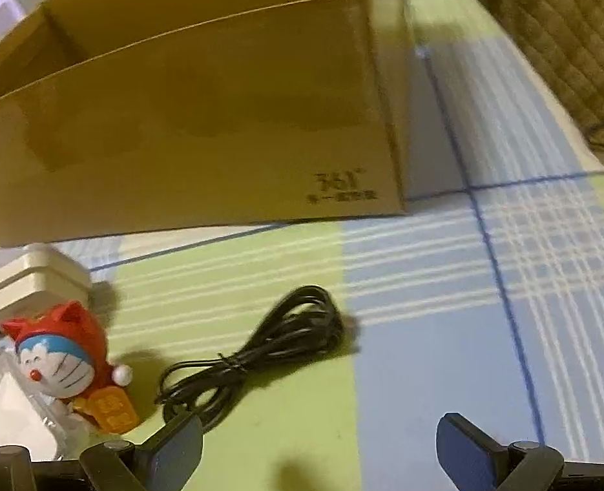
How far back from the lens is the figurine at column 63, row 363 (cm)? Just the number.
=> 18.8
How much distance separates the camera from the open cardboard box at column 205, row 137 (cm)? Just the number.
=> 23.3
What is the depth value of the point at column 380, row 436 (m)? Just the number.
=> 0.187
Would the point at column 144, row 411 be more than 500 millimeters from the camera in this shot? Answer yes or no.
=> No
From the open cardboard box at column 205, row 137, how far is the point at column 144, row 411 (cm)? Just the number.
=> 14.1
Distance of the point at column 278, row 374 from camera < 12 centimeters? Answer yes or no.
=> No
